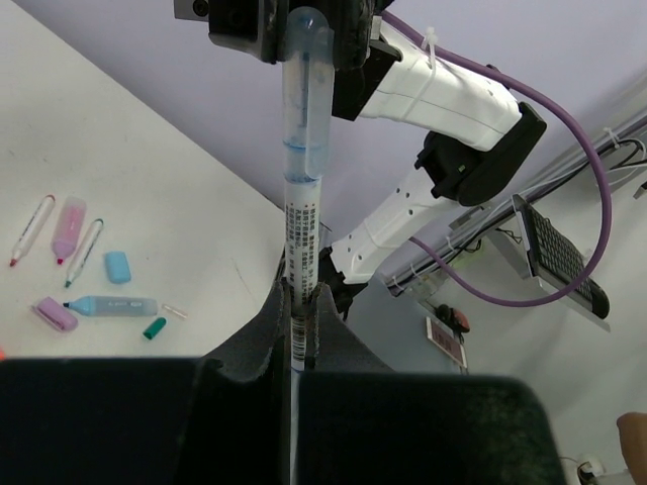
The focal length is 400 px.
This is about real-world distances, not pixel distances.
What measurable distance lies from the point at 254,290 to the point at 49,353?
12.13 inches

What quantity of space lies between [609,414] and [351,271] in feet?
4.706

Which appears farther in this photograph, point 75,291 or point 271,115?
point 271,115

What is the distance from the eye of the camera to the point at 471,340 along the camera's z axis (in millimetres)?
1237

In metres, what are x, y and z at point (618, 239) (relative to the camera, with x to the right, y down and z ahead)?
(0.738, -0.013, 0.975)

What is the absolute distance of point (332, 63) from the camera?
9.0cm

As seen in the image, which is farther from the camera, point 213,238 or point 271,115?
point 271,115

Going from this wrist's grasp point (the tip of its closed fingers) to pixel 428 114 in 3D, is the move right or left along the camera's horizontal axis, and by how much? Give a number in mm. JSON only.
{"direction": "right", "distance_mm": 97}

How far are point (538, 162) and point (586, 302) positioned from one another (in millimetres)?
319

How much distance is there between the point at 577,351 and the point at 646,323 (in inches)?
7.79

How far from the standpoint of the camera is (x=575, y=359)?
1.255m

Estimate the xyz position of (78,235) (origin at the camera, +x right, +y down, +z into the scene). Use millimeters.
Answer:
(-303, -11, 488)

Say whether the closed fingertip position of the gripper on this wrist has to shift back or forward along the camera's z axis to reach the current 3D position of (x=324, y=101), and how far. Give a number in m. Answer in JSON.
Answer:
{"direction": "back", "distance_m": 0.048}

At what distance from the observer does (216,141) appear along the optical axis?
821 mm

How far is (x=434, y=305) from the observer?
3.589 feet

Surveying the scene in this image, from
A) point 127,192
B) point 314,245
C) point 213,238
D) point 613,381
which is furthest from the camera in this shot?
point 613,381

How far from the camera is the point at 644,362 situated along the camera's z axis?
4.044 feet

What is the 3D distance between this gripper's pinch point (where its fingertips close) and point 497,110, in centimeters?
30.8

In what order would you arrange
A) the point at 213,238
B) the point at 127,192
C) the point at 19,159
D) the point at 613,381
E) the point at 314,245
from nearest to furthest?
the point at 314,245
the point at 19,159
the point at 127,192
the point at 213,238
the point at 613,381

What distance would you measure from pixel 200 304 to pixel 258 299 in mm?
109

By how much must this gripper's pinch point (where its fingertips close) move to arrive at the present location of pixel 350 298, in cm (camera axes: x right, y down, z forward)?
(4.8, 6.2, 44.4)

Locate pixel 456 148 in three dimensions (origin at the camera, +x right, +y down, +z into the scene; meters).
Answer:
(0.150, -0.108, 0.439)

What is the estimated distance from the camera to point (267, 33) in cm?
8.0

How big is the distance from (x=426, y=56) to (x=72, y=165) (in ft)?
1.625

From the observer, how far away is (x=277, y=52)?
0.083 m

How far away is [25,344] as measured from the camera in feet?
1.276

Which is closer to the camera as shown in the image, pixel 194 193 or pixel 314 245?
pixel 314 245
